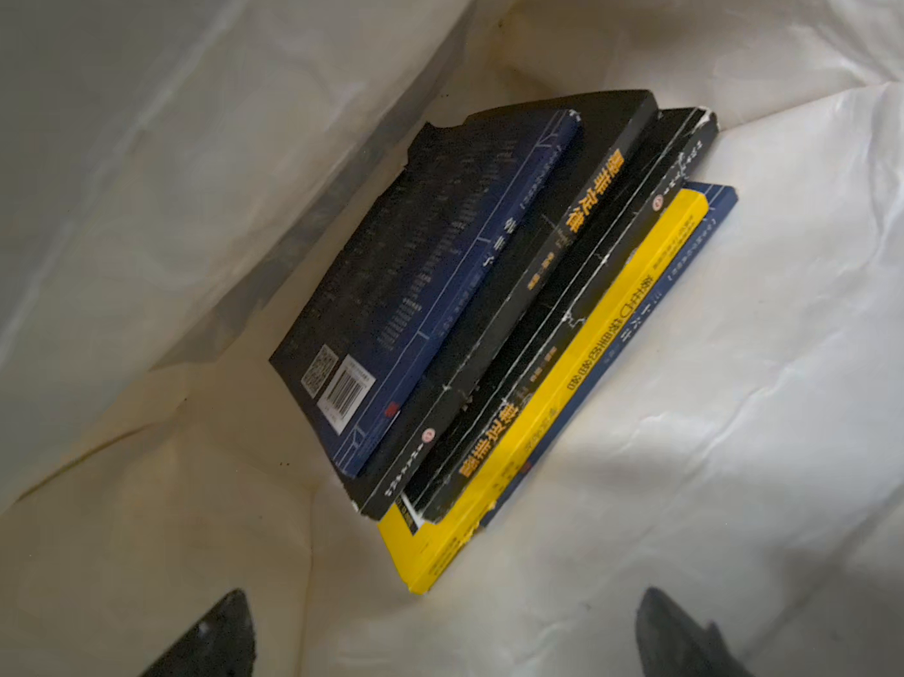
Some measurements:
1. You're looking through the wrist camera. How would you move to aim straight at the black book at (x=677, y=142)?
10cm right / 8cm up
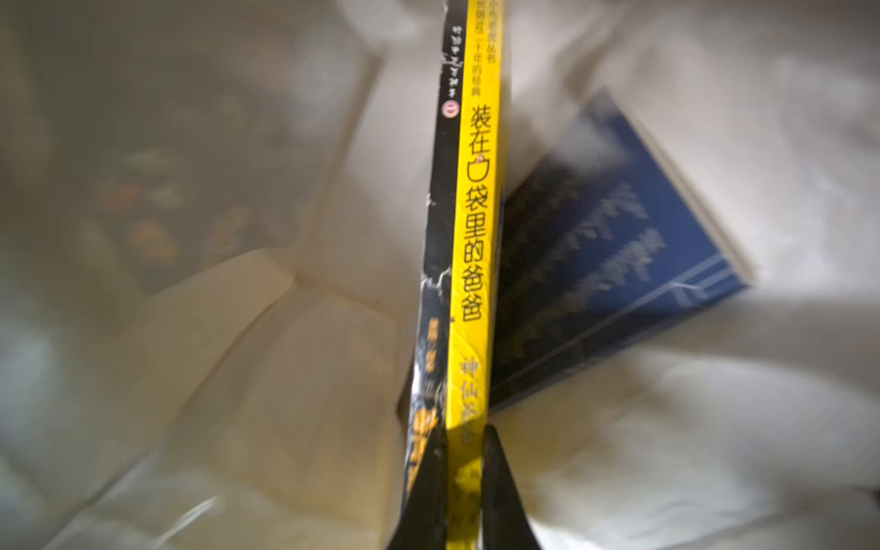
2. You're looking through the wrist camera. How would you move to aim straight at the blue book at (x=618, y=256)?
7cm right / 3cm up
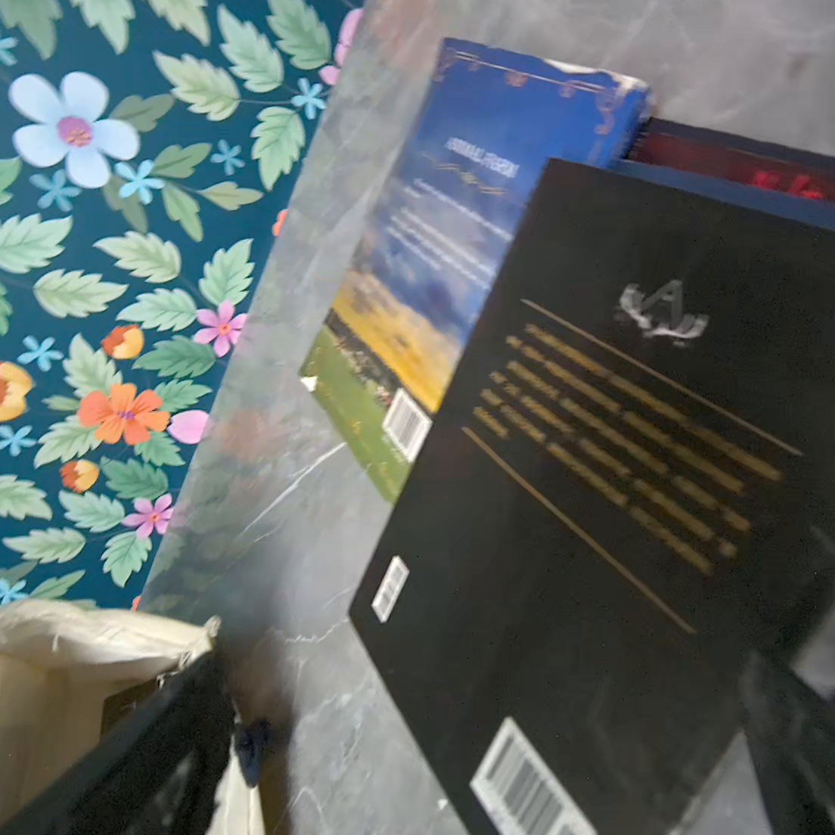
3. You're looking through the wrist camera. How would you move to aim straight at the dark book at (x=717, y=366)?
7cm right / 3cm up
